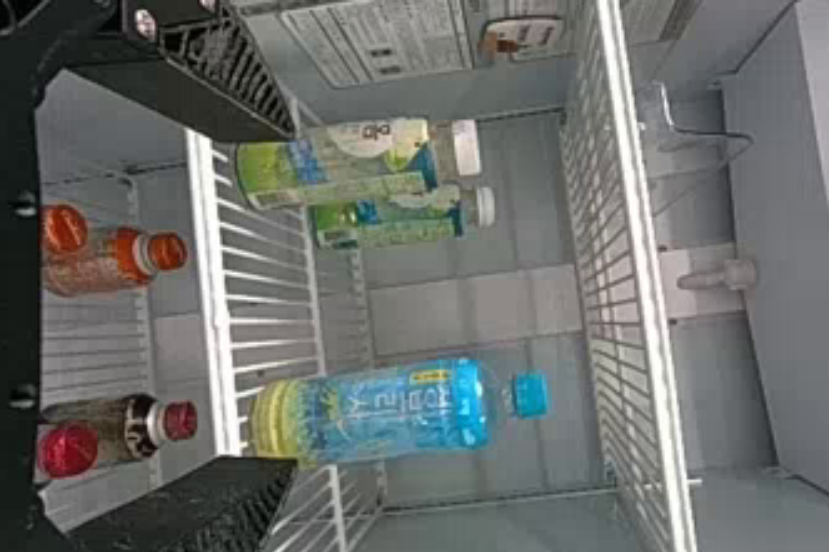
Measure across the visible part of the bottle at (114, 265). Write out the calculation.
Actual span ≈ 6.3 cm
Edge pixels: (110, 227), (117, 289)
Span in the image = √((117 - 110)² + (289 - 227)²) = 62 px
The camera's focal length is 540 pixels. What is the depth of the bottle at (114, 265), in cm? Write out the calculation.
Distance = focal length × actual span / span in the image = 540 × 6.3 / 62 = 54.9 cm
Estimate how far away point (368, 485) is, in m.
0.682
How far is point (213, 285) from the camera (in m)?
0.354
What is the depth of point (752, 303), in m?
0.636
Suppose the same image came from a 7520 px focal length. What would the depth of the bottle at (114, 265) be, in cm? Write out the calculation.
Distance = focal length × actual span / span in the image = 7520 × 6.3 / 62 = 764.1 cm
